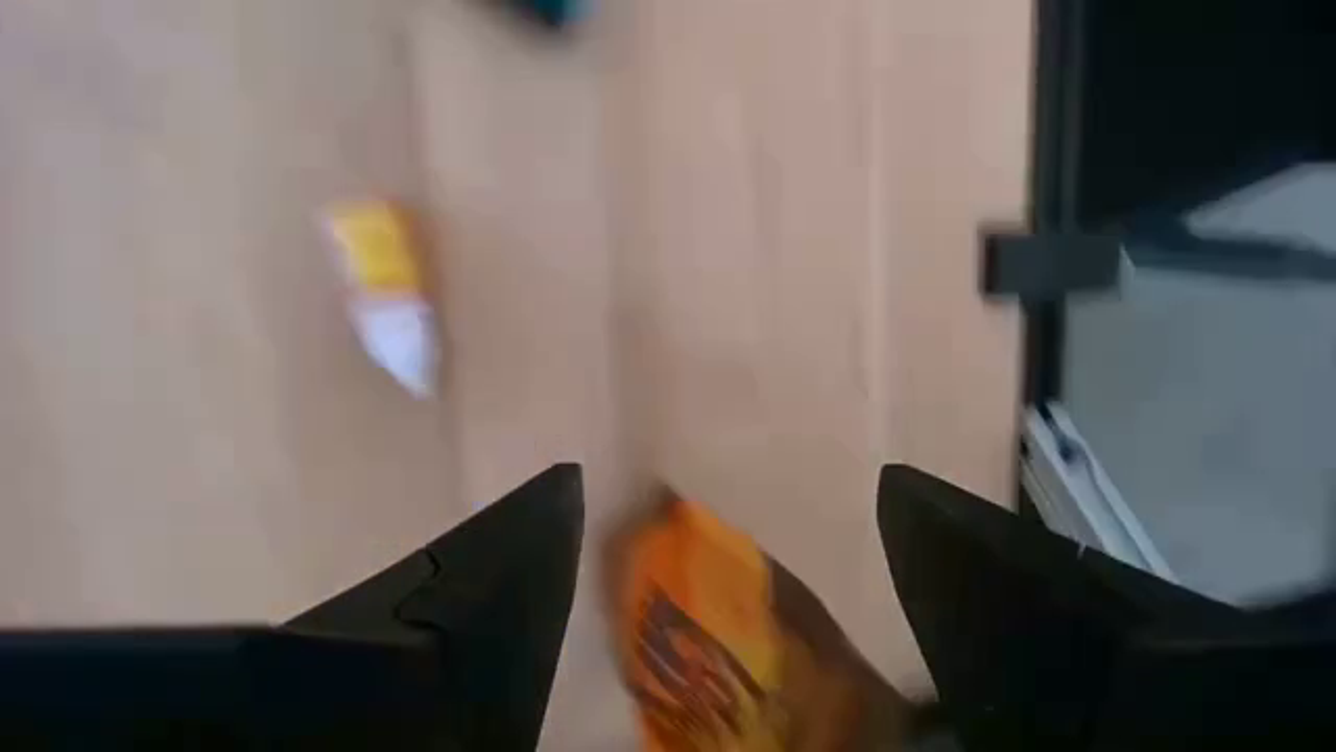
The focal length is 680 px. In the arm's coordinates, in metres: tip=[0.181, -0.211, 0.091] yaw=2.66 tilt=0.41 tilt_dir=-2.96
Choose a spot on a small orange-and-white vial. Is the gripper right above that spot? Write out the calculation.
Small orange-and-white vial: pixel (385, 293)
Going straight down, the gripper lands at: (596, 410)
Error right in the image ≈ -0.059 m
Error up in the image ≈ 0.036 m
Image right, in the arm's axes = (cos(yaw), sin(yaw)) = (cos(2.66), sin(2.66)) = (-0.886, 0.463)
Image up, in the arm's axes = (-sin(yaw), cos(yaw)) = (-0.463, -0.886)
Move = error right × image right + error up × image up = -0.059 × (-0.886, 0.463) + 0.036 × (-0.463, -0.886) = (0.036, -0.059) m
New position = tip + move = (0.181, -0.211) + (0.036, -0.059) = (0.217, -0.270) m
Distance to move = √(0.036² + (-0.059)²) = 0.069 m
Lined up (within 0.02 m)? 0.069 ≥ 0.02, so no
